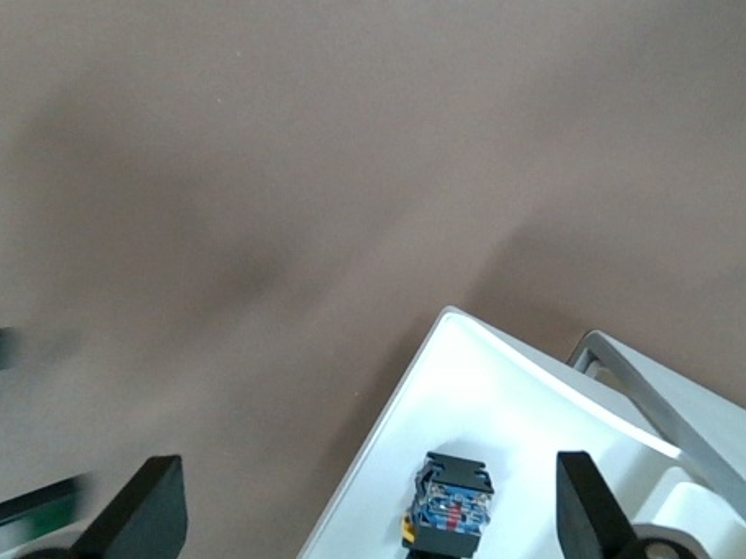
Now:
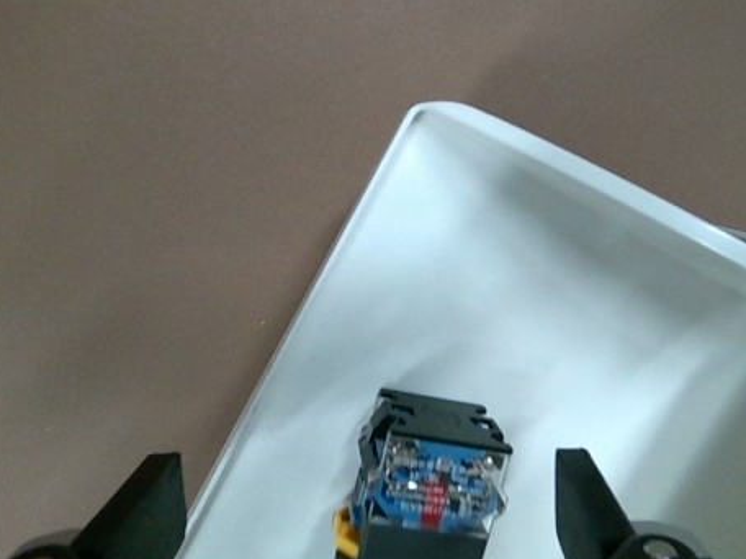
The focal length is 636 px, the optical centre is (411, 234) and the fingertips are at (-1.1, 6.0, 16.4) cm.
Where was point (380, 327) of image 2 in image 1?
[428, 421]
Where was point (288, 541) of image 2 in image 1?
[376, 531]
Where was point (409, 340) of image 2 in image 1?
[444, 427]
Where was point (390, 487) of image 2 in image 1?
[430, 508]
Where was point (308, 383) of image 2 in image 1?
[388, 447]
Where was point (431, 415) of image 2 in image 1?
[453, 470]
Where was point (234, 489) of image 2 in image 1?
[348, 500]
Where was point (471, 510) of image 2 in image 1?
[472, 521]
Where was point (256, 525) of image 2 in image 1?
[354, 518]
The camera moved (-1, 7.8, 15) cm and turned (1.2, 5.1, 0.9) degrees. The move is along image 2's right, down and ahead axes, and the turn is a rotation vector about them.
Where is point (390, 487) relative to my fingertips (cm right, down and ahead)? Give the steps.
In image 1: (430, 508)
Lens distortion: small, but the shift is too small to rely on once the turn is undone
Estimated depth ≈ 16.6 cm
Right of the camera = (x − centre x) × depth ÷ focal length = (390 − 411) × 16.6 ÷ 636 = -0.5 cm
Down from the camera = (y − centre y) × depth ÷ focal length = (487 − 234) × 16.6 ÷ 636 = 6.6 cm
From the fingertips = (right, down, depth) − fingertips = (-0.5, 6.6, 16.6) − (-1.1, 6.0, 16.4) = (0.6, 0.6, 0.2) cm
Between the fingers? yes
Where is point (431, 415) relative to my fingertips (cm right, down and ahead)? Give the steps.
In image 1: (453, 470)
Lens distortion: small
Without the rotation = (453, 470) rotated by (-1.2, -5.1, -0.9) degrees = (400, 484)
Shift in y = 484 − 415 = 69 px
Pixels from centre = 484 − 234 = 250 px
Depth = (focal length × move down − pixels from centre × move ahead) ÷ shift = (636 × 7.8 − 250 × 15) ÷ 69 = (4960.8 − 3750) ÷ 69 = 1210.8 ÷ 69 = 17.5 cm
Right of the camera = (x − centre x) × depth ÷ focal length = (431 − 411) × 17.5 ÷ 636 = 0.6 cm
Down from the camera = (y − centre y) × depth ÷ focal length = (415 − 234) × 17.5 ÷ 636 = 5.0 cm
From the fingertips = (right, down, depth) − fingertips = (0.6, 5.0, 17.5) − (-1.1, 6.0, 16.4) = (1.7, -1.0, 1.1) cm
Between the fingers? maybe
